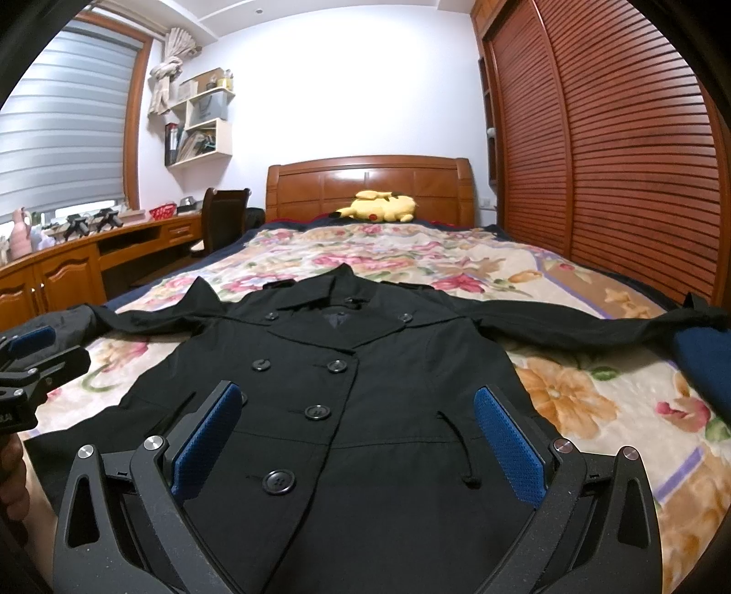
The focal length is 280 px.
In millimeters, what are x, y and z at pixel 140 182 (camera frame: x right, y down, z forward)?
(-1578, -874, 1461)

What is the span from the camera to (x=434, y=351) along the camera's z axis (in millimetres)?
339

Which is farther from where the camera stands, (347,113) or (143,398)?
(347,113)

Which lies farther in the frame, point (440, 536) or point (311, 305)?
point (311, 305)

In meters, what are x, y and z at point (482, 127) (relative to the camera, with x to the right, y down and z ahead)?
(0.917, -1.287, 1.628)

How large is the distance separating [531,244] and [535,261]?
25.37 inches

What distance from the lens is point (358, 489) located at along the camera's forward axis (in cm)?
16.0

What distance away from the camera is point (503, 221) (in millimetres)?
1456

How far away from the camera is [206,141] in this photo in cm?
166.3

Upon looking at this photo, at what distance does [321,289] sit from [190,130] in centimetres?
209.2

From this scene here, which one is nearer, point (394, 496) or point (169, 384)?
point (394, 496)

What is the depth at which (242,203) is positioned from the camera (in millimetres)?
1516

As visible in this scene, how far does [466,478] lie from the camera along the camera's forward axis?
0.528 feet

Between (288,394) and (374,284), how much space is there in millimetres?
341

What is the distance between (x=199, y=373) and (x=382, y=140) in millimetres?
1938

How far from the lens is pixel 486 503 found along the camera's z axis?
5.39 inches

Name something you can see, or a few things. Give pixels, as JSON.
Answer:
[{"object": "dark blue cloth", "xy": [704, 360]}]

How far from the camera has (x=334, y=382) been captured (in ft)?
0.989
